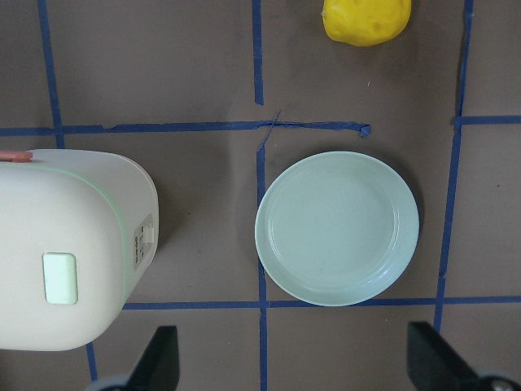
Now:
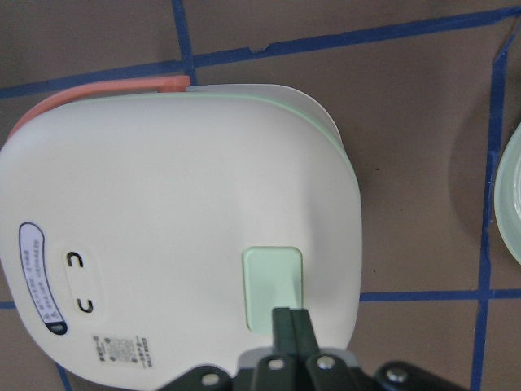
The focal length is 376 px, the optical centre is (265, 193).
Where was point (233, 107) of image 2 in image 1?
[44, 177]
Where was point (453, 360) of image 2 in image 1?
[246, 354]
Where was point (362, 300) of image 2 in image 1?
[182, 307]
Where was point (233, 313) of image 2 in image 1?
[37, 291]
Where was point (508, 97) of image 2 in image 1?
[267, 173]
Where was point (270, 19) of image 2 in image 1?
[117, 109]
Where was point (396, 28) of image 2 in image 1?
[197, 124]
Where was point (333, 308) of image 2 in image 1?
[97, 290]
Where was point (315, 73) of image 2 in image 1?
[146, 147]
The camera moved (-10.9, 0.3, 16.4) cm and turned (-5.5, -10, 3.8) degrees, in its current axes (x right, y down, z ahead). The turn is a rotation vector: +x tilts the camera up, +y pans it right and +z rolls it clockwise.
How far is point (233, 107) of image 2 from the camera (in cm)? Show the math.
Match in image 1: (44, 177)
Lens distortion: small
Without the rotation = (44, 177) rotated by (5.5, 10, -3.8) degrees = (122, 155)
Disparity in x = 122 − 233 = -111 px
Pixels from centre = 122 − 265 = -143 px
Depth = (focal length × move right − pixels from centre × move ahead) ÷ disparity = (376 × (-10.9) − (-143) × 16.4) ÷ (-111) = (-4098.4 − (-2345.2)) ÷ (-111) = -1753.2 ÷ (-111) = 15.8 cm
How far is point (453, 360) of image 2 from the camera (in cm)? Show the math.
Match in image 1: (246, 354)
Lens distortion: small
Without the rotation = (246, 354) rotated by (5.5, 10, -3.8) degrees = (321, 313)
Disparity in x = 321 − 453 = -132 px
Pixels from centre = 321 − 265 = 56 px
Depth = (focal length × move right − pixels from centre × move ahead) ÷ disparity = (376 × (-10.9) − 56 × 16.4) ÷ (-132) = (-4098.4 − 918.4) ÷ (-132) = -5016.8 ÷ (-132) = 38.0 cm
